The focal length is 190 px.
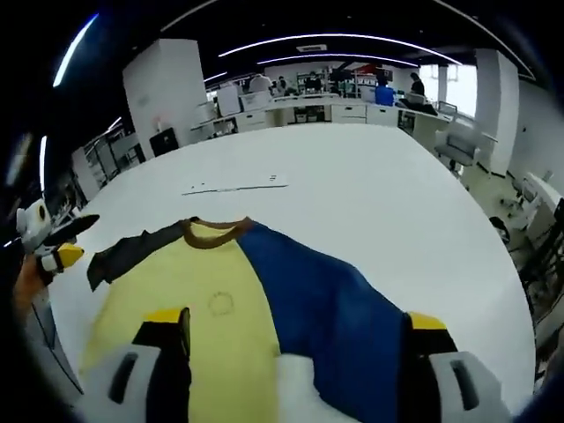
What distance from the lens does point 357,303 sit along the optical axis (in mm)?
165

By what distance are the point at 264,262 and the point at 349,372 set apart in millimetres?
163

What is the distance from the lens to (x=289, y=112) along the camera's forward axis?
12.704ft

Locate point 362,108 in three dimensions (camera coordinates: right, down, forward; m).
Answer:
(0.809, -1.347, 1.705)

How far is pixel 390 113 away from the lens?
1.656m

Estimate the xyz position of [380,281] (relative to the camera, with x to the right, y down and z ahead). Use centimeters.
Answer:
(10.4, 6.5, 19.5)

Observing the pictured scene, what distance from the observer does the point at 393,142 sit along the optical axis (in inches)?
21.78

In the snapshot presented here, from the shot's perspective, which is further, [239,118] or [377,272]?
[239,118]

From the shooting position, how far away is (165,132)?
1895mm

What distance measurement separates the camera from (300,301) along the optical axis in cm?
18.4

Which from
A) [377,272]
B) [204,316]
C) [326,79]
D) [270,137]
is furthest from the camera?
[326,79]

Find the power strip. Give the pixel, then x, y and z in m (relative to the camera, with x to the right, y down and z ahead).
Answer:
(233, 186), at (-0.138, -0.095, 0.416)

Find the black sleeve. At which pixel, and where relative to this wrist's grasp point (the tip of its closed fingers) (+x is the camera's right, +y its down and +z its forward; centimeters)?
[132,251], offset (-35.1, -0.2, 15.9)

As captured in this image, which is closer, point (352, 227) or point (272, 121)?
point (352, 227)

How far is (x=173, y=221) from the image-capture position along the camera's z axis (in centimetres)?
34.9

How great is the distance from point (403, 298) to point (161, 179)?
2.664 ft

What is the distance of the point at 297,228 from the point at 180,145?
276.9cm

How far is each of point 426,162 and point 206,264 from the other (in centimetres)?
59.6

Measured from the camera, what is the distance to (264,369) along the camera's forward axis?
13.7cm
